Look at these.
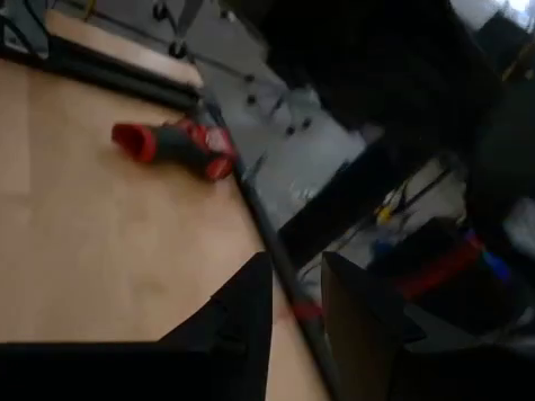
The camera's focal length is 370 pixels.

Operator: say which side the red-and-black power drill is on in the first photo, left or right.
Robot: left
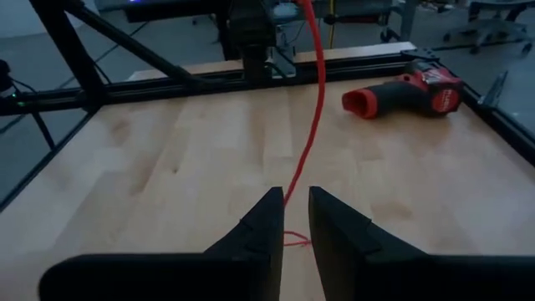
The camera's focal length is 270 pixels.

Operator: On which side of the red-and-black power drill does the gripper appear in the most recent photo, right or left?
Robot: left
